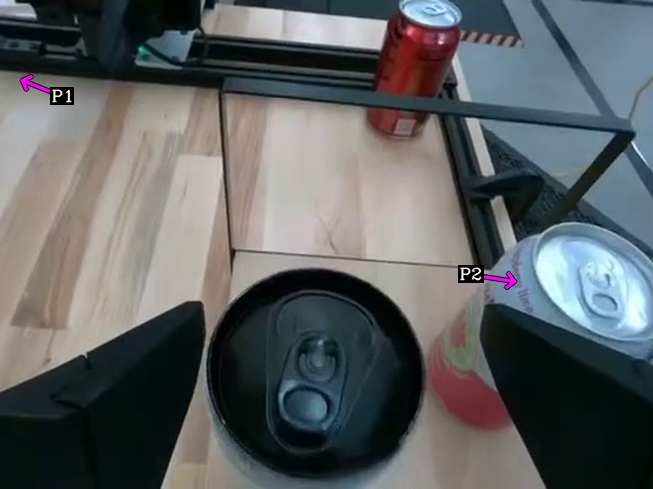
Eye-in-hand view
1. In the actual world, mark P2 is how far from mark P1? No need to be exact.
51 cm.
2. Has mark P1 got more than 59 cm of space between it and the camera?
No.
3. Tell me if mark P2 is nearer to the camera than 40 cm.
Yes.
